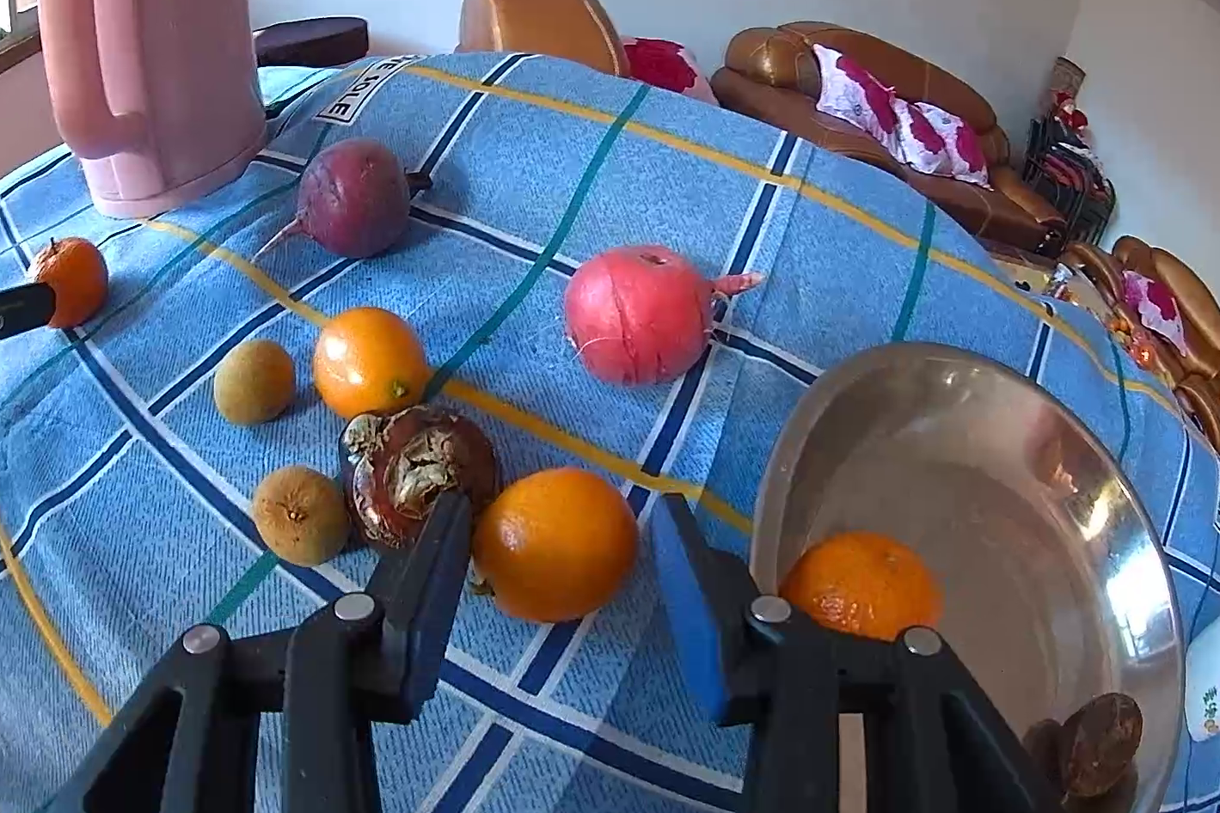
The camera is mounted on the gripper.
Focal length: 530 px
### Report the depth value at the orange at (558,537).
10.6 centimetres

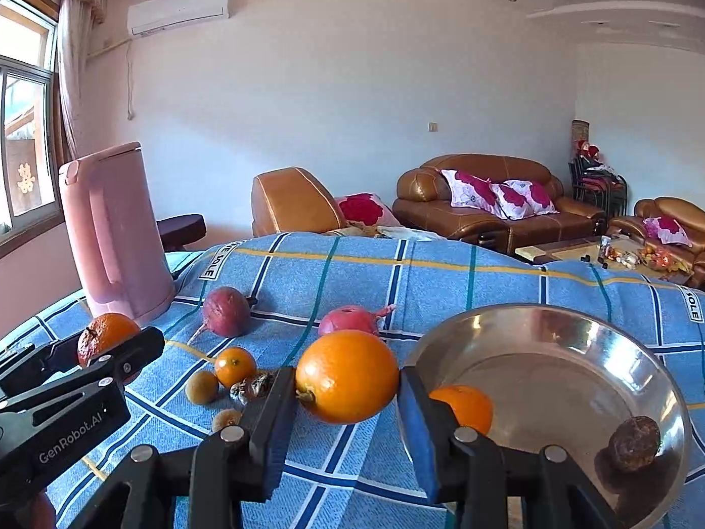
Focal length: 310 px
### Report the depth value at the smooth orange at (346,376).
10.0 centimetres

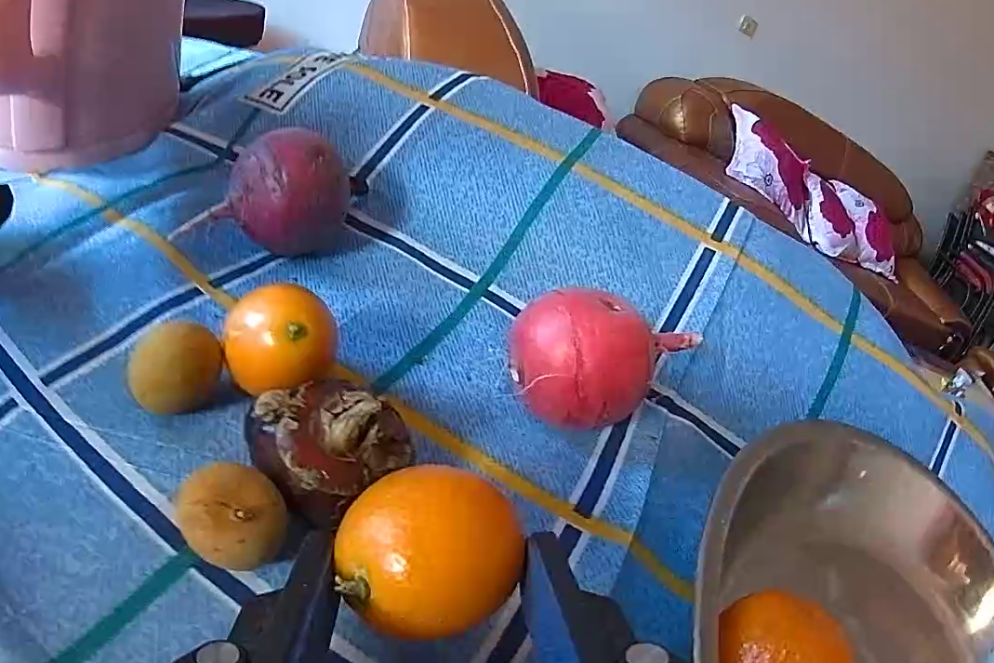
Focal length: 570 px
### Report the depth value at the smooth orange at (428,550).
10.0 centimetres

